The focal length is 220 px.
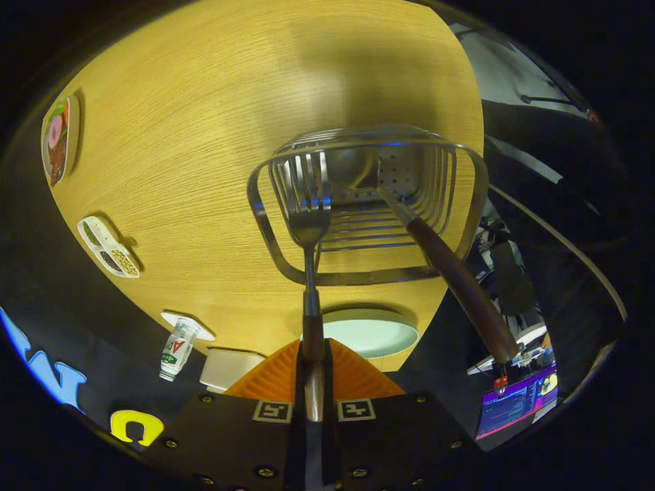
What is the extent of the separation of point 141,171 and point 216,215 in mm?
129

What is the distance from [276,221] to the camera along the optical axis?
215 millimetres

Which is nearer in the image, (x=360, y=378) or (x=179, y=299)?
(x=360, y=378)

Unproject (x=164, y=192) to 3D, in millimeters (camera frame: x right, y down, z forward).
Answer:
(-190, -73, 199)

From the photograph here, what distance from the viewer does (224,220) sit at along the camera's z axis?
22.4cm

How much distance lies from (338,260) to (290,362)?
0.16 m

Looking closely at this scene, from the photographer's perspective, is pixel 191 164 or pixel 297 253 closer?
pixel 191 164

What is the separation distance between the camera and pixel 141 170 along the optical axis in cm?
17.6

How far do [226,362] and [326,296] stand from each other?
0.46 m

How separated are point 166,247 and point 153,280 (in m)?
0.14

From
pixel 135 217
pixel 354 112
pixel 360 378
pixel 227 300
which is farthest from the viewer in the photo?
pixel 227 300

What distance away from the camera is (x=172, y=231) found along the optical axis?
0.24 meters

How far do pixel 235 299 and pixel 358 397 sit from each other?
0.998 feet

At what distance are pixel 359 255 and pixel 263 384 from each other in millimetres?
185

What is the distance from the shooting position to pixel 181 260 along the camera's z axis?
0.900ft

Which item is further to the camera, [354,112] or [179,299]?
[179,299]

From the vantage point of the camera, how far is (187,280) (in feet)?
1.00

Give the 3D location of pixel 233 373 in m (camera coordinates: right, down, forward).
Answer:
(-0.248, 0.394, 0.452)

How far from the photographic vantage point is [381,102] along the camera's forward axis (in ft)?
0.42

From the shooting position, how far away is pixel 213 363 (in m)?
0.50

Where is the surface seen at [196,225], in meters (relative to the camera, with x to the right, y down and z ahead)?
(-0.156, -0.029, 0.230)

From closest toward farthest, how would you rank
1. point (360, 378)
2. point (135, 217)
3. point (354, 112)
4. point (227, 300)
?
point (360, 378) < point (354, 112) < point (135, 217) < point (227, 300)

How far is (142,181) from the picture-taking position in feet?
0.61
